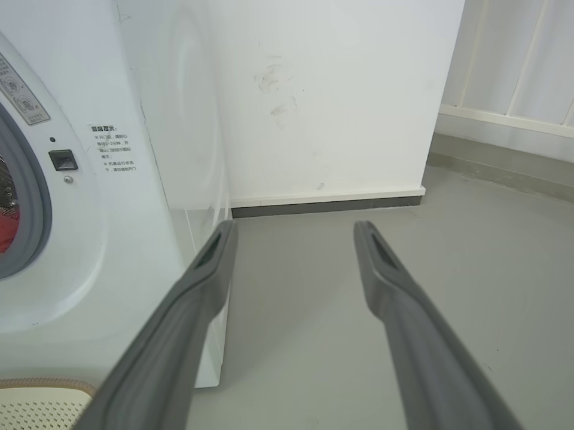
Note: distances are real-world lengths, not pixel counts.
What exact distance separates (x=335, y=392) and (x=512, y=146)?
56.98 inches

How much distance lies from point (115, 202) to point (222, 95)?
0.611 meters

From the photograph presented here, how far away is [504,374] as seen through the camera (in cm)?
57.2

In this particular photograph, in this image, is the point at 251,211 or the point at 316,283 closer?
the point at 316,283

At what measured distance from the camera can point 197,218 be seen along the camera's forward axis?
0.470m

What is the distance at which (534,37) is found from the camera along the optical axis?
1115mm

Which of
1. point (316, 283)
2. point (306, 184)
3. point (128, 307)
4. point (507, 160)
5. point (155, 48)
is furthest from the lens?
point (507, 160)

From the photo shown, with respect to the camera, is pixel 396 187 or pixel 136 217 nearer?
pixel 136 217

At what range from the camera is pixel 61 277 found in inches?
15.74

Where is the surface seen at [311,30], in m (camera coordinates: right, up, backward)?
(0.063, 0.484, -0.762)

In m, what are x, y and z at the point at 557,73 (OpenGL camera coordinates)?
(1.105, 0.577, -1.142)

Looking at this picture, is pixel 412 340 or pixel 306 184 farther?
pixel 306 184

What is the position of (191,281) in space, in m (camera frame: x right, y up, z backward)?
(-0.027, -0.019, -0.083)

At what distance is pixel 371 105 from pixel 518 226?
642 millimetres

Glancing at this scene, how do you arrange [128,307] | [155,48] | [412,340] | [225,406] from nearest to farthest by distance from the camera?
[412,340]
[155,48]
[128,307]
[225,406]

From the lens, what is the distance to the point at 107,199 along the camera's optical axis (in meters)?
0.316

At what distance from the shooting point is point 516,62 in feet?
3.901

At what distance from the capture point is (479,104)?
52.87 inches

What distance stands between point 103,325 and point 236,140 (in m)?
0.631

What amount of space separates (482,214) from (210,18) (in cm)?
104.8

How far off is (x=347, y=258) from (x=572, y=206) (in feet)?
2.961

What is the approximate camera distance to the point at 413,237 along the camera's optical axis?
0.937 metres

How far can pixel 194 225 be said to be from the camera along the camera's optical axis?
0.444m
